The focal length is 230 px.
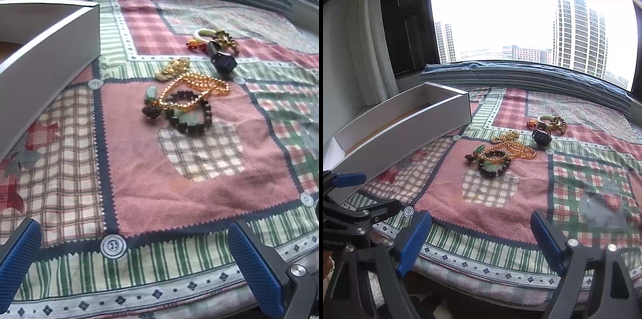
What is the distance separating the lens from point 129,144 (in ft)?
0.894

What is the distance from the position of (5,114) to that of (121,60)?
224mm

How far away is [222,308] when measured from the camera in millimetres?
185

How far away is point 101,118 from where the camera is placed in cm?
28.6

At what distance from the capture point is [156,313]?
17.4 centimetres

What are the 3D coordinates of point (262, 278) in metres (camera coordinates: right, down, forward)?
(0.042, 0.046, 0.075)

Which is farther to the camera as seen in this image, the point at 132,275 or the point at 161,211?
the point at 161,211

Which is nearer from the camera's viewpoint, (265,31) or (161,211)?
(161,211)

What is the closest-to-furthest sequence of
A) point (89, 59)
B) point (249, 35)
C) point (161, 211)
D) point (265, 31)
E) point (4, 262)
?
point (4, 262) < point (161, 211) < point (89, 59) < point (249, 35) < point (265, 31)

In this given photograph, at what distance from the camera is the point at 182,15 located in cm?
51.5

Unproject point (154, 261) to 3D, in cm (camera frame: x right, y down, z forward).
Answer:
(-0.3, 9.4, 19.8)

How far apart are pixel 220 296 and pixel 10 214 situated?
0.229 m

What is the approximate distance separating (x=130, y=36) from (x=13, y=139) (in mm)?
314

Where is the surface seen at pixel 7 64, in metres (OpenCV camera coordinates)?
(-0.156, -0.100, 0.186)

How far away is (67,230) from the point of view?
0.637 ft

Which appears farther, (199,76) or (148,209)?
(199,76)

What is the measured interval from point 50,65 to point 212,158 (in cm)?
23.8

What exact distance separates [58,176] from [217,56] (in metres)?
0.318

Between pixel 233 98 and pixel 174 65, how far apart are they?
11.1 centimetres

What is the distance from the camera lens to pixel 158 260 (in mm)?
199

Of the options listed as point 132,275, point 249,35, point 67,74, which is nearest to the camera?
point 132,275

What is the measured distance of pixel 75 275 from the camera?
0.567 ft

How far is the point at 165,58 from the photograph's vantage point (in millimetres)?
388
